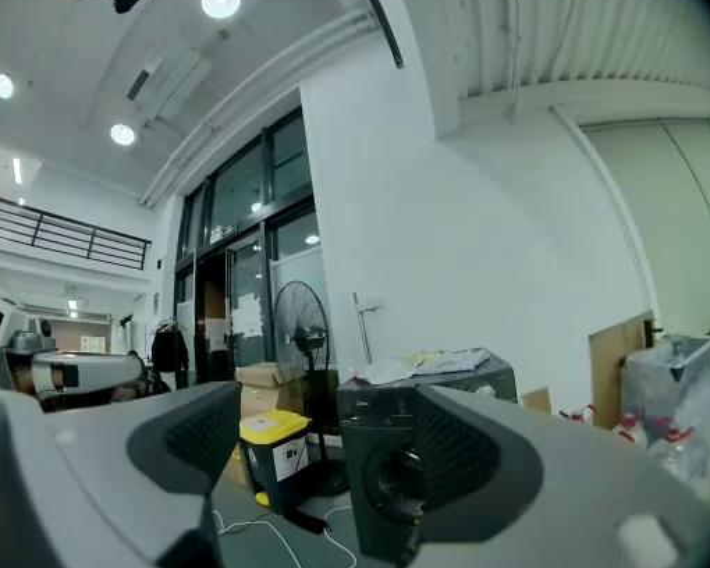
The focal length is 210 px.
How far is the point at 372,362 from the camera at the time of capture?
141.5 centimetres

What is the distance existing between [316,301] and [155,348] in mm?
2695

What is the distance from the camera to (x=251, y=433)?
879 mm

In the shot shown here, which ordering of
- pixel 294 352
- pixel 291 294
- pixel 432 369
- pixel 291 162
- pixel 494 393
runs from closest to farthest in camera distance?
pixel 494 393, pixel 432 369, pixel 294 352, pixel 291 294, pixel 291 162

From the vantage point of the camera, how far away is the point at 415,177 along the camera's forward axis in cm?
150.6

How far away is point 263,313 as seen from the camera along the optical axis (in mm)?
2133

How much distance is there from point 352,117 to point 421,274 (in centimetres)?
172.8

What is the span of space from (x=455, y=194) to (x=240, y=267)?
2.50 m

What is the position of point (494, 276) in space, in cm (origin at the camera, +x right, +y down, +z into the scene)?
(87.8, -5.0, 122.5)

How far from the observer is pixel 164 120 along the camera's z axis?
2238 millimetres

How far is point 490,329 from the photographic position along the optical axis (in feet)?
3.90

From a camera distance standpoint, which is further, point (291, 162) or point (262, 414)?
point (291, 162)

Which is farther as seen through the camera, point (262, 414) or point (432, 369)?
point (262, 414)

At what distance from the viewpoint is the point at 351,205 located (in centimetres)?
167.1

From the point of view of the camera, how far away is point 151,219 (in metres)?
3.55

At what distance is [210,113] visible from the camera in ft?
7.76

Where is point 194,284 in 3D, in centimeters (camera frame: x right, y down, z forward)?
(-251.5, 0.2, 273.8)

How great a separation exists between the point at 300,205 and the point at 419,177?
51.92 inches

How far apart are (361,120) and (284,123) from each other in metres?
1.80

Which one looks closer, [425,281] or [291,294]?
[425,281]

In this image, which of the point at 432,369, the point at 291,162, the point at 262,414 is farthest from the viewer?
the point at 291,162

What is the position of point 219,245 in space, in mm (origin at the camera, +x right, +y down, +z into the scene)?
(-1936, -567, 2622)

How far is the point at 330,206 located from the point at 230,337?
196.7 centimetres
